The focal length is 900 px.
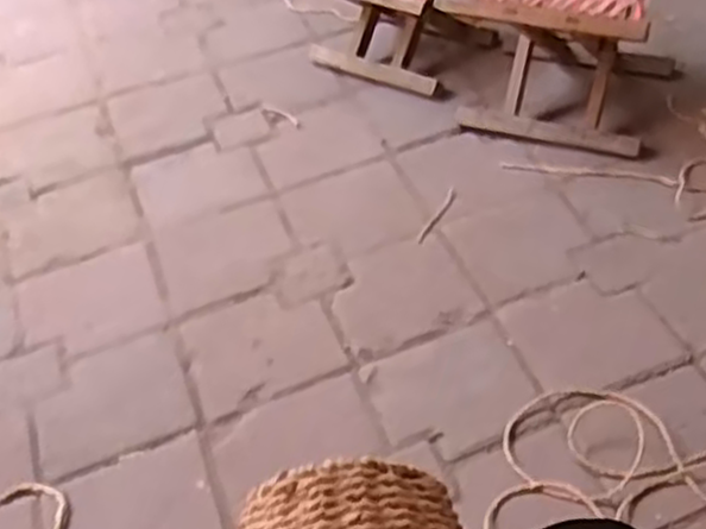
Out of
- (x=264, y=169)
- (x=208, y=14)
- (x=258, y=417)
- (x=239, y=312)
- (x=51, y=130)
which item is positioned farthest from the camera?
(x=208, y=14)

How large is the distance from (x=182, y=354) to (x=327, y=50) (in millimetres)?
766

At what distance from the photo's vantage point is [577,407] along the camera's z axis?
108.2 centimetres

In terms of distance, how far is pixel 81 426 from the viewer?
1.24 metres

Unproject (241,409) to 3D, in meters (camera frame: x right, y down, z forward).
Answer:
(-0.140, 0.193, 1.217)

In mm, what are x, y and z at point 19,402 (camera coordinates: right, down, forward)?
(-435, 190, 1300)

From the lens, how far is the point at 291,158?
1.62m

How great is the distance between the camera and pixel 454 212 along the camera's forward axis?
4.666ft

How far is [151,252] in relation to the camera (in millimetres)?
1479

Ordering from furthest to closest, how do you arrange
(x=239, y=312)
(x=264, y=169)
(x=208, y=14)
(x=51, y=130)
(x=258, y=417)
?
(x=208, y=14), (x=51, y=130), (x=264, y=169), (x=239, y=312), (x=258, y=417)

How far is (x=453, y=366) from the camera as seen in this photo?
47.08 inches

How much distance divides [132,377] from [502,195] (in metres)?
0.61

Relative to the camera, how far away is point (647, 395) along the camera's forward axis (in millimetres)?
1095

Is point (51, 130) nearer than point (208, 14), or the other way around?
point (51, 130)

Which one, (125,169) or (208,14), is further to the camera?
(208,14)

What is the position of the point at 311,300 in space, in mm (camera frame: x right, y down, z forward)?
(-54, 54, 1335)

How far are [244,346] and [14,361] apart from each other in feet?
1.05

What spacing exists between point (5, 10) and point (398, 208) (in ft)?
3.79

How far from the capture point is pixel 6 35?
2069 mm

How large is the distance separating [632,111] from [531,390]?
64.7 cm

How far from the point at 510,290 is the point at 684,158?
40.8 centimetres

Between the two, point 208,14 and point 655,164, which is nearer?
point 655,164

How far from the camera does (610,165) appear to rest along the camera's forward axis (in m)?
1.45
